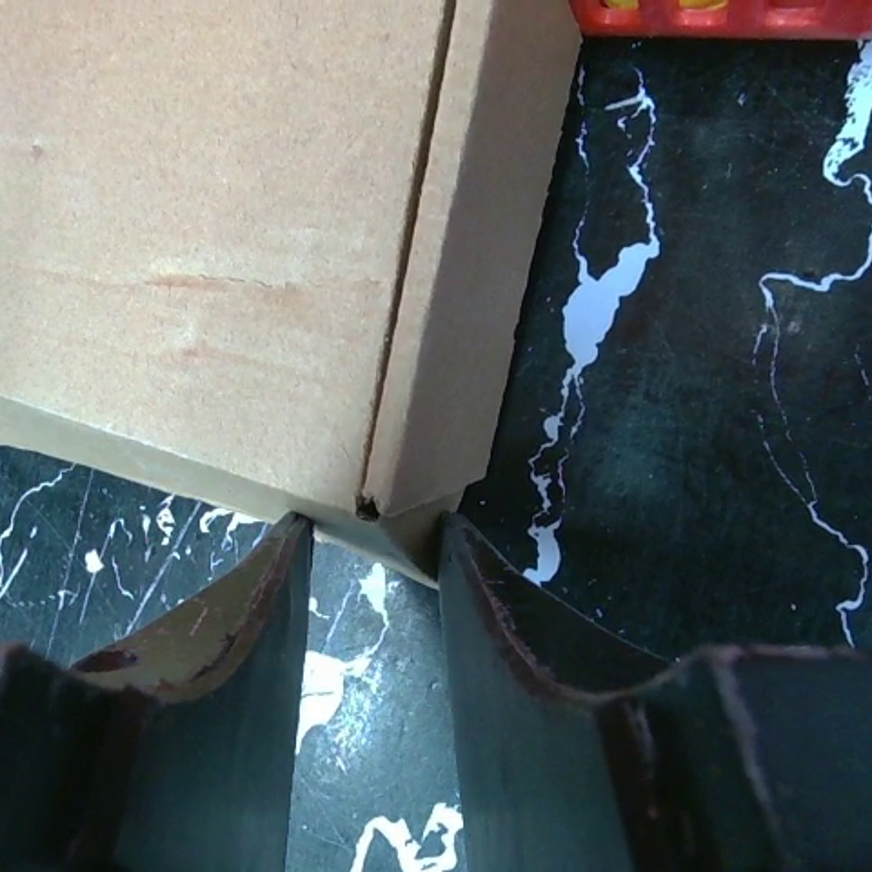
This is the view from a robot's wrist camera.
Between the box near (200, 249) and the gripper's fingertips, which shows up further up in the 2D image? The box near (200, 249)
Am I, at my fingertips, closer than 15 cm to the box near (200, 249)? Yep
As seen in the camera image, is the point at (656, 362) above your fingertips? Yep
